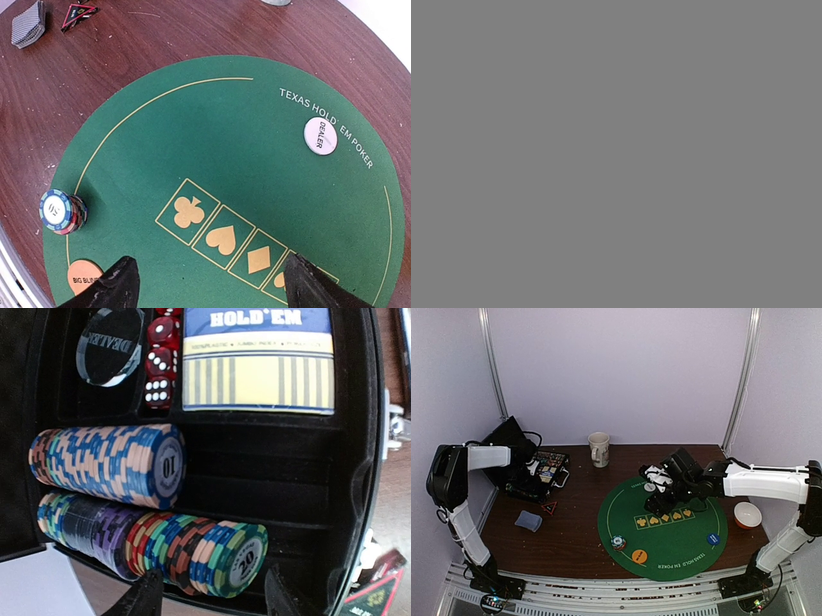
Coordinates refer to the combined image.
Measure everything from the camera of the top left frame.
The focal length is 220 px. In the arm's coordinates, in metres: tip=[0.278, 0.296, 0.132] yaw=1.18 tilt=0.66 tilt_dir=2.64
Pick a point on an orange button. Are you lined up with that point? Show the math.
Orange button: pixel (83, 276)
Going straight down, the gripper lands at: (202, 237)
Gap right in the picture ≈ -0.129 m
Gap up in the picture ≈ -0.050 m
Picture right, in the arm's axes = (cos(yaw), sin(yaw)) = (cos(1.18), sin(1.18)) = (0.381, 0.925)
Picture up, in the arm's axes = (-sin(yaw), cos(yaw)) = (-0.925, 0.381)
Move = gap right × picture right + gap up × picture up = -0.129 × (0.381, 0.925) + (-0.050) × (-0.925, 0.381) = (-0.003, -0.138) m
New position = tip + move = (0.278, 0.296) + (-0.003, -0.138) = (0.275, 0.158) m
Distance to move = √((-0.003)² + (-0.138)²) = 0.138 m
Lined up (within 0.02 m)? 0.138 ≥ 0.02, so no
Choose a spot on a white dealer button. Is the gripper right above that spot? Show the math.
White dealer button: pixel (320, 136)
Going straight down, the gripper lands at: (202, 237)
Gap right in the picture ≈ 0.144 m
Gap up in the picture ≈ 0.106 m
Picture right, in the arm's axes = (cos(yaw), sin(yaw)) = (cos(1.18), sin(1.18)) = (0.381, 0.925)
Picture up, in the arm's axes = (-sin(yaw), cos(yaw)) = (-0.925, 0.381)
Move = gap right × picture right + gap up × picture up = 0.144 × (0.381, 0.925) + 0.106 × (-0.925, 0.381) = (-0.043, 0.174) m
New position = tip + move = (0.278, 0.296) + (-0.043, 0.174) = (0.235, 0.470) m
Distance to move = √((-0.043)² + 0.174²) = 0.179 m
Lined up (within 0.02 m)? 0.179 ≥ 0.02, so no
